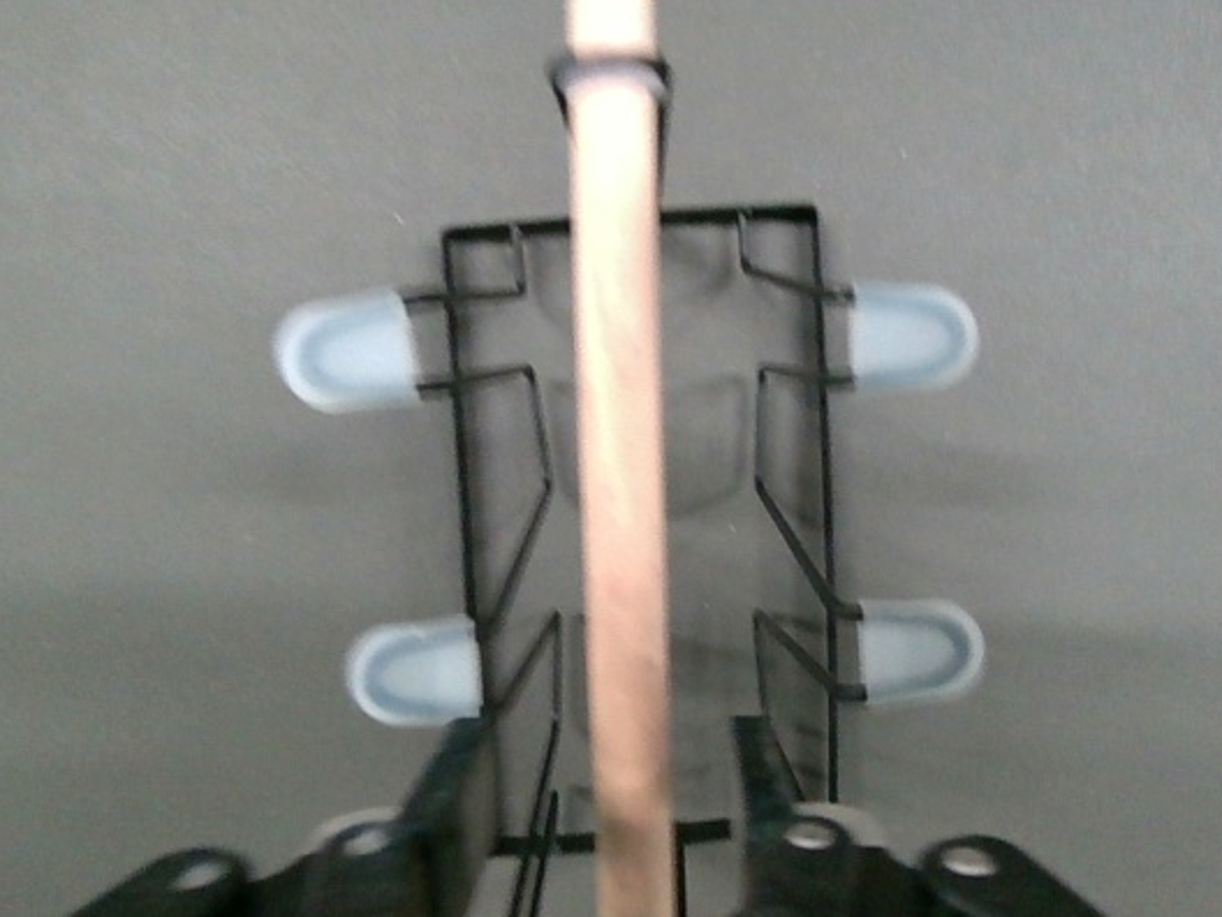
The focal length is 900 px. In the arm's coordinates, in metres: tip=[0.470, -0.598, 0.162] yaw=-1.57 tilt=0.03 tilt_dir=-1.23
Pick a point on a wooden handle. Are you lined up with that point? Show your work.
Wooden handle: at (623, 503)
Where the gripper would land: (612, 805)
Offset right in the picture ~ 0.003 m
Offset up in the picture ~ 0.057 m
Picture right, in the arm's axes = (cos(yaw), sin(yaw)) = (cos(-1.57), sin(-1.57)) = (0.001, -1.000)
Picture up, in the arm's axes = (-sin(yaw), cos(yaw)) = (1.000, 0.001)
Move = offset right * picture right + offset up * picture up = 0.003 * (0.001, -1.000) + 0.057 * (1.000, 0.001) = (0.057, -0.003) m
Target = tip + move = (0.470, -0.598) + (0.057, -0.003) = (0.527, -0.601) m
Distance to move = sqrt(0.057**2 + (-0.003)**2) = 0.057 m
Lined up (within 0.02 m)? 0.057 >= 0.02, so no
